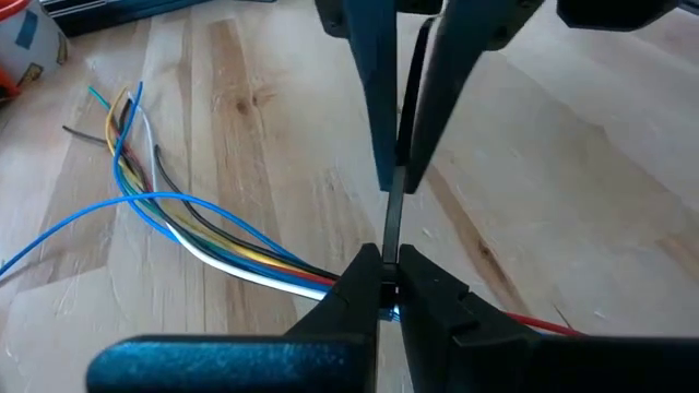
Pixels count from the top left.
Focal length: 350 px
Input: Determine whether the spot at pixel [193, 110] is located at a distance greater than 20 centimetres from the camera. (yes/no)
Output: yes
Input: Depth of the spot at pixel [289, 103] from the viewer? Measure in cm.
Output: 24.4 centimetres
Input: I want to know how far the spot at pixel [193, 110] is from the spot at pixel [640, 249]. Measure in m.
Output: 0.271 metres
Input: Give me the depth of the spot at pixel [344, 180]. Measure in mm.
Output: 191 millimetres
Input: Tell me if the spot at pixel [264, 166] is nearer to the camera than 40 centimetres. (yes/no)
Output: yes
